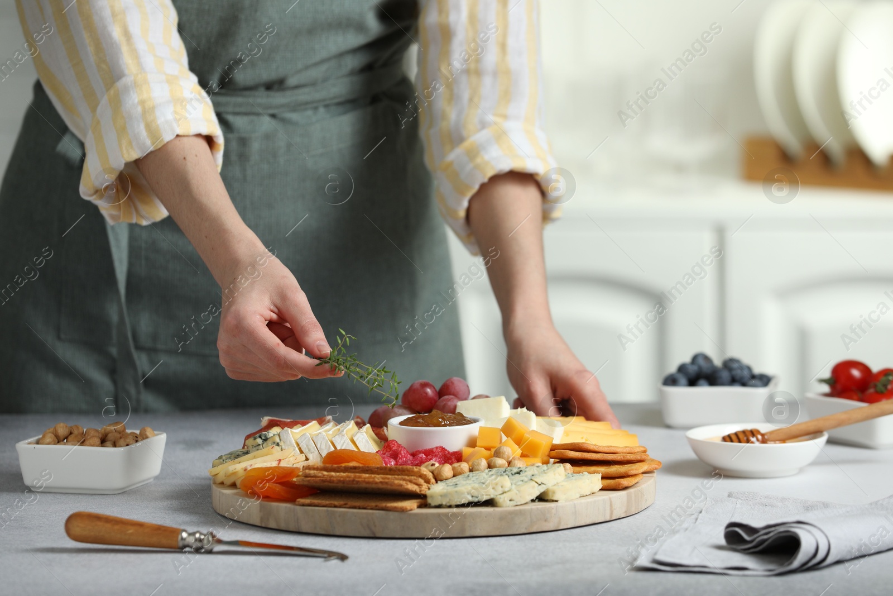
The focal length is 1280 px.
| d(the blue cheese wedge at [473, 487], the white square bowl at [90, 466]) | 32.1 cm |
| the white square bowl at [90, 466] vs the knife with wooden handle at [164, 535] bigger | The knife with wooden handle |
| the square cracker at [361, 501] span | 8.9 cm |
